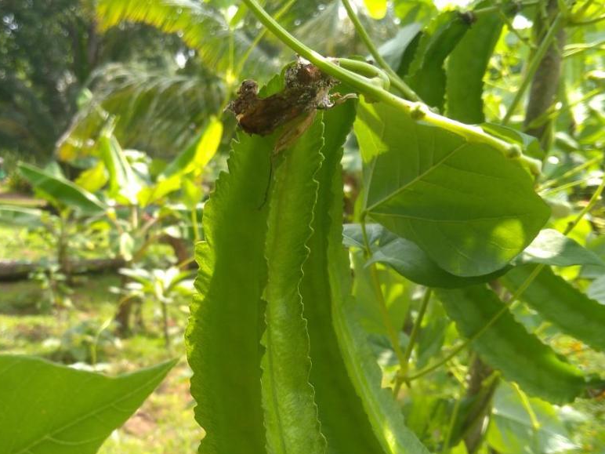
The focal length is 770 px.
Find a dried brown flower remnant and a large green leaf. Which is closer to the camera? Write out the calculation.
Dried brown flower remnant: at (285, 103), depth ≈ 28.0 cm
Large green leaf: at (447, 192), depth ≈ 32.2 cm
Compare the depths: 28.0 < 32.2
Answer: dried brown flower remnant
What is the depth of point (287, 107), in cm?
28.1
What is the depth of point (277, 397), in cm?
29.2
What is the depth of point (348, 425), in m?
0.319
